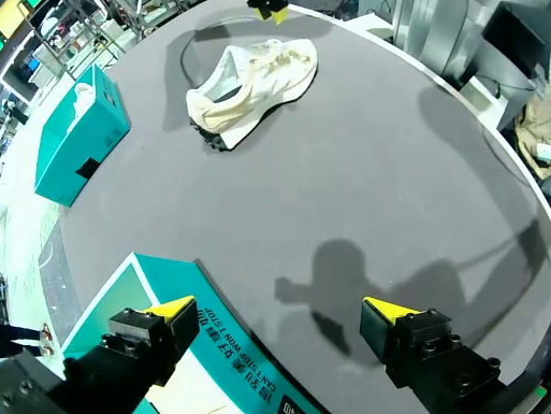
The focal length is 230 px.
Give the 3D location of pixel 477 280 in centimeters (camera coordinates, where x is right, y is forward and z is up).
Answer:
(32.4, 24.3, -11.3)

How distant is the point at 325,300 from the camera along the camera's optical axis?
288mm

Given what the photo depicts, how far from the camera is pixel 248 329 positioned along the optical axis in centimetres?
29.5

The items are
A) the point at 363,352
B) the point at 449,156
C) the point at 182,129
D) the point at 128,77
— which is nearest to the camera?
the point at 363,352

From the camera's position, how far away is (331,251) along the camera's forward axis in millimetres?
307

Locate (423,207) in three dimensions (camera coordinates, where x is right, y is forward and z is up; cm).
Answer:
(22.8, 29.8, 0.3)

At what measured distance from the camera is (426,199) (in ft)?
0.983

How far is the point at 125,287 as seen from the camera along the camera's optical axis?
0.706 ft

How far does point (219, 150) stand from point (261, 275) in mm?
226

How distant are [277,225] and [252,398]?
0.769ft

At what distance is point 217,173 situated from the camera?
377 millimetres

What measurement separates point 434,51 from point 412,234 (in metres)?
0.703

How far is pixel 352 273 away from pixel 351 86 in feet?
1.139

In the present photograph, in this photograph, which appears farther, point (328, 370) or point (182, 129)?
point (182, 129)

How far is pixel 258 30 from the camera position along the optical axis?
1.664ft

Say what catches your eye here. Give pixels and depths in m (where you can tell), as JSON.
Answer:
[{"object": "teal box", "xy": [77, 136]}, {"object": "shoebox", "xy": [234, 394], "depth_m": 0.159}, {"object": "shoe", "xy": [249, 82], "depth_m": 0.314}]

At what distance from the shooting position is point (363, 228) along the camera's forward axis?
0.307m

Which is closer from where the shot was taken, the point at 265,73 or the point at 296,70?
the point at 265,73
